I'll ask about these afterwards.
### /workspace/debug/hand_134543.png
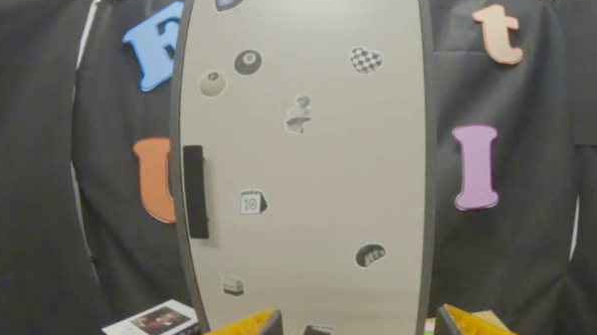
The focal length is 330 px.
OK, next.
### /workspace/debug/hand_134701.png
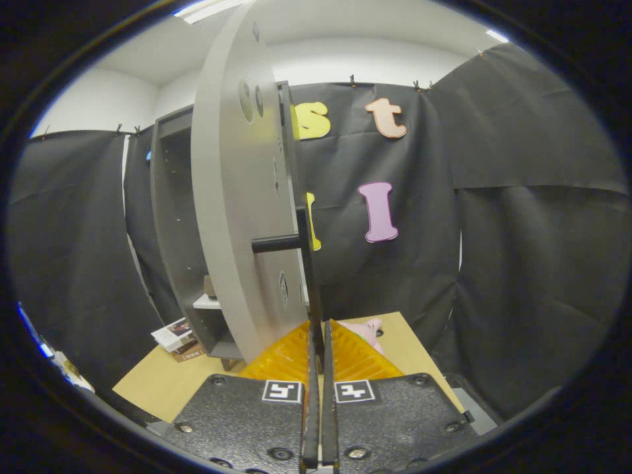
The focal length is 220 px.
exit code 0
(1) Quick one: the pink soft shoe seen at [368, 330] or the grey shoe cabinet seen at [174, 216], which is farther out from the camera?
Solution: pink soft shoe
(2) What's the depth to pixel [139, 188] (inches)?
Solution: 35.9
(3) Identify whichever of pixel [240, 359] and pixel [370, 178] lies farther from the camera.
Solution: pixel [370, 178]
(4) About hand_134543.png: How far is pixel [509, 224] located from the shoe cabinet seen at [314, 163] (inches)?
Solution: 38.3
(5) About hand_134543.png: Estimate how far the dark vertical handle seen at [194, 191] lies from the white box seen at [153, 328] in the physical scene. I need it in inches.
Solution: 21.3
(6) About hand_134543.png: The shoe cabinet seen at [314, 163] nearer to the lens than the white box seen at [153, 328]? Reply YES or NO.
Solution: YES
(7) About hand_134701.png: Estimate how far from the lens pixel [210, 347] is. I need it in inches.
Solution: 21.1
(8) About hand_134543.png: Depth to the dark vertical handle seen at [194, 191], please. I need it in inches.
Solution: 18.0
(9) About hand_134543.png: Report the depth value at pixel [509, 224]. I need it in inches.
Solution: 39.8
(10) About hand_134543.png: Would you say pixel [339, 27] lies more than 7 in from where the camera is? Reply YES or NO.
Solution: YES
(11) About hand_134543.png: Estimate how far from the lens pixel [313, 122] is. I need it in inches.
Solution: 17.6
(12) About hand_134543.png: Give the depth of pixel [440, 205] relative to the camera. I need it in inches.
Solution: 41.2
